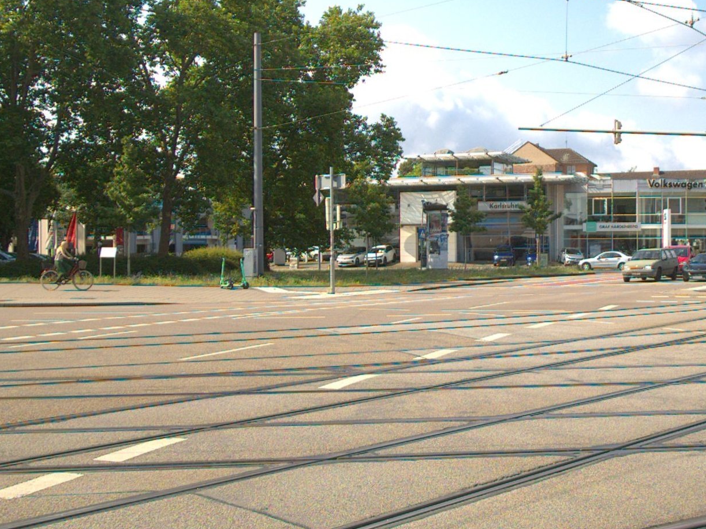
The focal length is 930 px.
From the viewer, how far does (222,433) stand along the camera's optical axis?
806cm

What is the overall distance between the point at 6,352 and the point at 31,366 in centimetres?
250

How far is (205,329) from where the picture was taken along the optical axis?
19291 mm

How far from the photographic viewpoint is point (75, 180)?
60.0m

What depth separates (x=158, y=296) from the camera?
34983 mm

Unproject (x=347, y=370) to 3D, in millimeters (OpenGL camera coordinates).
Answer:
(-59, -1306, -12163)

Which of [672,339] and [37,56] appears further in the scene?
[37,56]

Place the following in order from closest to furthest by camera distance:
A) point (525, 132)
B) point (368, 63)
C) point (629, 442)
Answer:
point (629, 442) → point (525, 132) → point (368, 63)

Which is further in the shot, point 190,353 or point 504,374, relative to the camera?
point 190,353

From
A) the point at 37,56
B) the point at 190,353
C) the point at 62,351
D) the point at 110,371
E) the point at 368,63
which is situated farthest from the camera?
the point at 368,63

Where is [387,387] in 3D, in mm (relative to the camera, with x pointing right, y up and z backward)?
(398, -1334, -10627)

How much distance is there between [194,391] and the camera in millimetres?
10630

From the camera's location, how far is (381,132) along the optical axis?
6442 centimetres

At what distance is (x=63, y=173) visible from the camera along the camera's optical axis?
2024 inches

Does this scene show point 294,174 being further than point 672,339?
Yes

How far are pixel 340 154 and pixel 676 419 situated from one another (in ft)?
166

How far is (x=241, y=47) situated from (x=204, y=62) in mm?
5000

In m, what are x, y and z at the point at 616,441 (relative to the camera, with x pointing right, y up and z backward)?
(2.05, -1.32, -7.14)

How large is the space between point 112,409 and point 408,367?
423 centimetres

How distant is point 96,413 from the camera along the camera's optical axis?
9.39 m

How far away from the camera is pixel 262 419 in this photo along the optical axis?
8614 mm

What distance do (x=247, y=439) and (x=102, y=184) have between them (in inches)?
1719

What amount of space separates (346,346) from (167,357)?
282cm
